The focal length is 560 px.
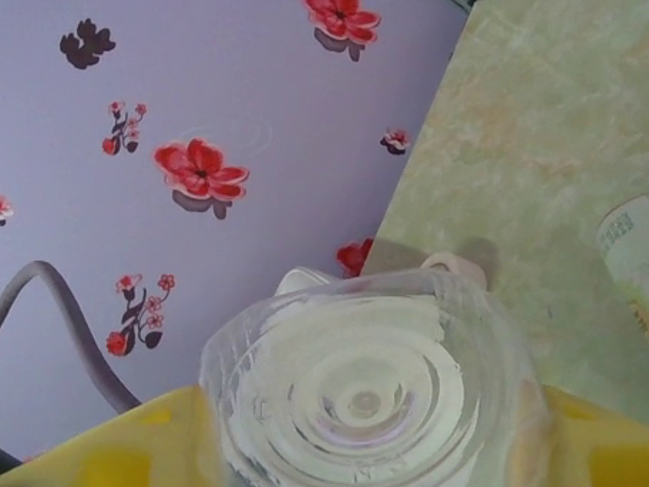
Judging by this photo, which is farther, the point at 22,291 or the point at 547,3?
the point at 22,291

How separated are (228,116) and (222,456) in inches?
25.55

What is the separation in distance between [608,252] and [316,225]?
461 millimetres

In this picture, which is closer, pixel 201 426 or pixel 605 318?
pixel 201 426

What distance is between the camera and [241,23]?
66.9 cm

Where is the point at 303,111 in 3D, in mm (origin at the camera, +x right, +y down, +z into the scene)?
(-27, -173, 721)

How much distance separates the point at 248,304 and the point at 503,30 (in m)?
0.47

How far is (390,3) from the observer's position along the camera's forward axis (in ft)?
2.39

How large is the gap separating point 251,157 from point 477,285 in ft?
1.13

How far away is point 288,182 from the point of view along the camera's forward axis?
73.3cm

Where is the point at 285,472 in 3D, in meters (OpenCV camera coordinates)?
(-0.006, 0.035, 0.089)

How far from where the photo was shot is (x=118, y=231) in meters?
0.67

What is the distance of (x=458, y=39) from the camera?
2.304 ft

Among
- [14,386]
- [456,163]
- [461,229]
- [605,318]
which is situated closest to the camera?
[605,318]

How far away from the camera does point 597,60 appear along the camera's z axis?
1.573 feet

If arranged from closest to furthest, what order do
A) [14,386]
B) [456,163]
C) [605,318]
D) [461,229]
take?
[605,318] < [461,229] < [456,163] < [14,386]

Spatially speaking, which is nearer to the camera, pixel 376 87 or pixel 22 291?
pixel 22 291

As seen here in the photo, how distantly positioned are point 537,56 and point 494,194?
0.15 m

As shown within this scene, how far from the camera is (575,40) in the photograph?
512mm

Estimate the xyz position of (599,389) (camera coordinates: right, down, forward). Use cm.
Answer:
(19.1, 10.1, 37.9)

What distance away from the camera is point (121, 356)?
702 millimetres

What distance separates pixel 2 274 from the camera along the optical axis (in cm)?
63.5

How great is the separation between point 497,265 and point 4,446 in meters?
0.60
